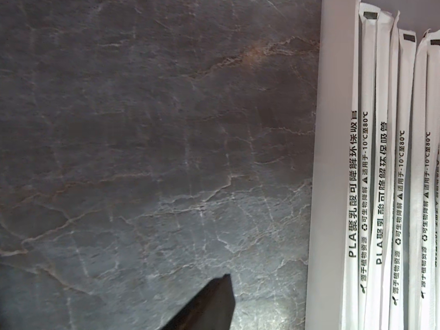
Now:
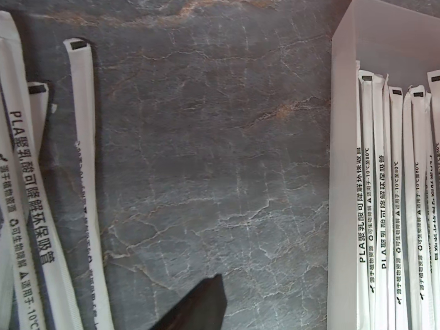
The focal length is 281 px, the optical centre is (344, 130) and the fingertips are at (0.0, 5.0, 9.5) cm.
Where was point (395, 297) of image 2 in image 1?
[390, 296]
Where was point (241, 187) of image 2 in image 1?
[192, 159]
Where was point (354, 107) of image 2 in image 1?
[351, 55]
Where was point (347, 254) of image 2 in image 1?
[332, 246]
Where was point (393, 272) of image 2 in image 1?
[390, 268]
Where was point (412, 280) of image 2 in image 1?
[412, 277]
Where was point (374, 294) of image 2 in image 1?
[365, 294]
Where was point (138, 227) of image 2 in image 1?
[38, 213]
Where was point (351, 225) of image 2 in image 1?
[340, 211]
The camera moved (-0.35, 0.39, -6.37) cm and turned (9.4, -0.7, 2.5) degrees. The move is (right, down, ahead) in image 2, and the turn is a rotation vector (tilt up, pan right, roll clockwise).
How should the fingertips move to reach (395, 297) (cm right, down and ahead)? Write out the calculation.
In image 1: (390, 296)
Lens distortion: small
Without the rotation = (390, 296) rotated by (-9.4, 0.7, -2.5) degrees = (409, 363)
Parallax in y = 363 − 297 = 66 px
Pixels from centre = 363 − 130 = 233 px
Depth = (focal length × move down − pixels from centre × move ahead) / parallax = (281 × 0.39 − 233 × (-6.37)) / 66 = (109.59 − (-1484.21)) / 66 = 1593.8 / 66 = 24.1 cm
Right of the camera ≈ 4.3 cm
Down from the camera ≈ 13.4 cm
From the fingertips = (right, down, depth) − fingertips = (4.3, 13.4, 24.1) − (0.0, 5.0, 9.5) = (4.3, 8.4, 14.6) cm
Between the fingers? no
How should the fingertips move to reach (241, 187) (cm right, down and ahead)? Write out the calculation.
In image 1: (192, 159)
Lens distortion: small
Without the rotation = (192, 159) rotated by (-9.4, 0.7, -2.5) degrees = (194, 213)
Parallax in x = 194 − 241 = -47 px
Pixels from centre = 194 − 344 = -150 px
Depth = (focal length × move right − pixels from centre × move ahead) / parallax = (281 × (-0.35) − (-150) × (-6.37)) / (-47) = (-98.35 − 955.5) / (-47) = -1053.85 / (-47) = 22.4 cm
Right of the camera ≈ -8.2 cm
Down from the camera ≈ 4.2 cm
From the fingertips = (right, down, depth) − fingertips = (-8.2, 4.2, 22.4) − (0.0, 5.0, 9.5) = (-8.2, -0.8, 12.9) cm
Between the fingers? no
